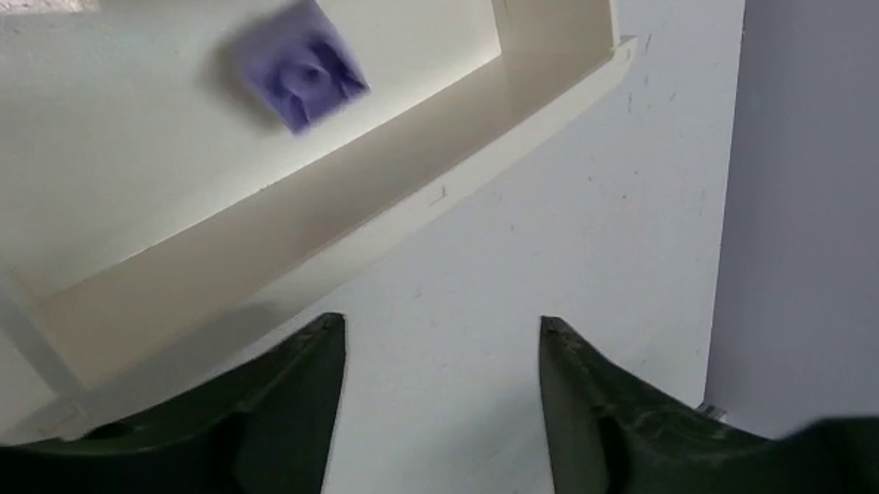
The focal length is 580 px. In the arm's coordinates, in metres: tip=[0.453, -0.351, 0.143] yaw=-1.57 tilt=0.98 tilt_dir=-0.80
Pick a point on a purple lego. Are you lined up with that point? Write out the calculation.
Purple lego: at (297, 62)
Spot straight below the gripper: (335, 289)
Offset right in the image ≈ 0.021 m, ignoring height (the point only appears left of the landing spot because of the viewpoint)
Offset up in the image ≈ 0.070 m
Image right, in the arm's axes = (cos(yaw), sin(yaw)) = (cos(-1.57), sin(-1.57)) = (0.001, -1.000)
Image up, in the arm's axes = (-sin(yaw), cos(yaw)) = (1.000, 0.001)
Move = offset right × image right + offset up × image up = 0.021 × (0.001, -1.000) + 0.070 × (1.000, 0.001) = (0.070, -0.021) m
New position = tip + move = (0.453, -0.351) + (0.070, -0.021) = (0.523, -0.372) m
Length of the move = √(0.070² + (-0.021)²) = 0.073 m
Lined up (within 0.02 m)? 0.073 ≥ 0.02, so no
